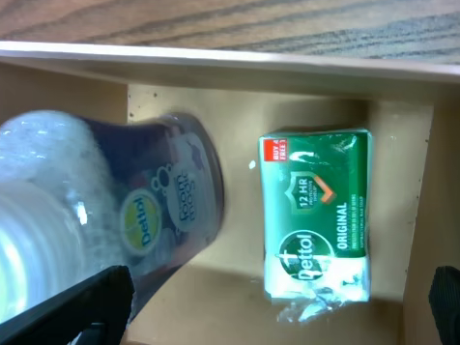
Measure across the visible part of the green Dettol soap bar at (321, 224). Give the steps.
Real span ≈ 5.1 cm
Endpoints: (264, 227), (367, 223)
Apparent span = sqrt((367 - 264)^2 + (227 - 223)^2) = 103 px
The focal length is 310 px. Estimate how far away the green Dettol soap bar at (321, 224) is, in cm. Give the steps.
Depth = focal length * real span / apparent span = 310 * 5.1 / 103 = 15.3 cm
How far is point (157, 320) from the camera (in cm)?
21.2
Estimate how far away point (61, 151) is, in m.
0.10
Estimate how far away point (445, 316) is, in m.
0.09
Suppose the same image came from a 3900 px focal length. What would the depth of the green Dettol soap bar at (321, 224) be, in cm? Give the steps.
Depth = focal length * real span / apparent span = 3900 * 5.1 / 103 = 193.1 cm
